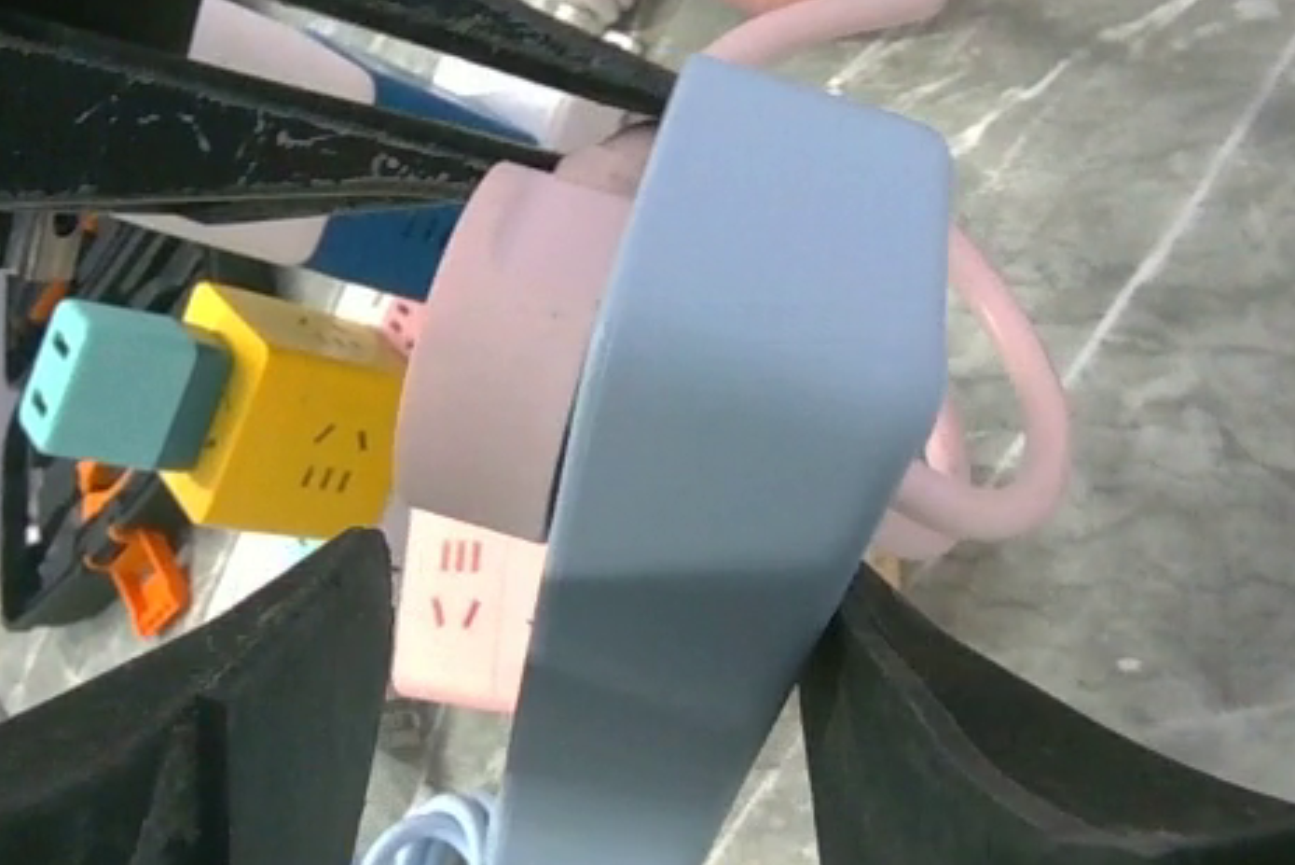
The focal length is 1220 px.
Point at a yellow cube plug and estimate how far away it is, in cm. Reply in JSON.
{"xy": [286, 474], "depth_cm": 36.7}
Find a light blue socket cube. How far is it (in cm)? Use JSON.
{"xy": [121, 396], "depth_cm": 34.0}
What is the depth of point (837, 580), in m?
0.107
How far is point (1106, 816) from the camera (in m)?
0.066
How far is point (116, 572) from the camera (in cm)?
56.7
